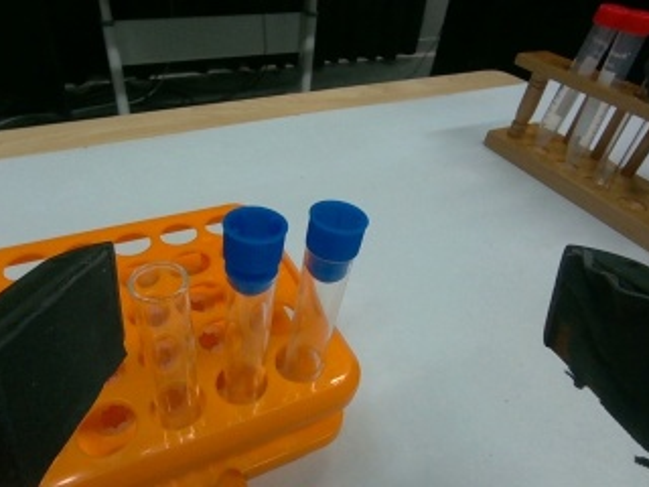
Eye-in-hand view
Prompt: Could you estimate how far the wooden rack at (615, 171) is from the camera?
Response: 15.2 inches

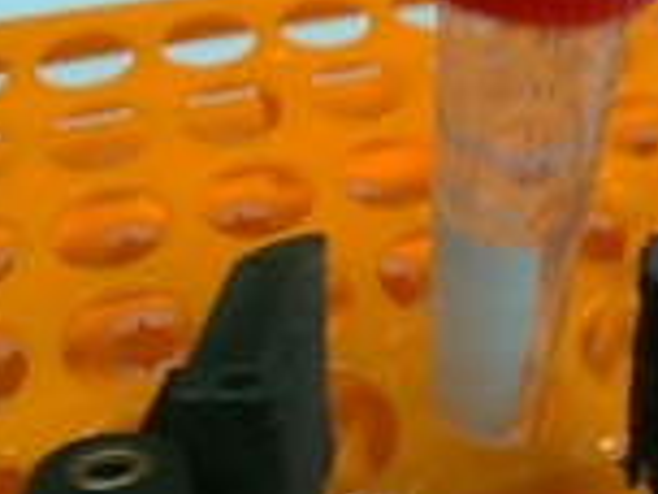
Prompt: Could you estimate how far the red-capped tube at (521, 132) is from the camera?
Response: 3.2 inches

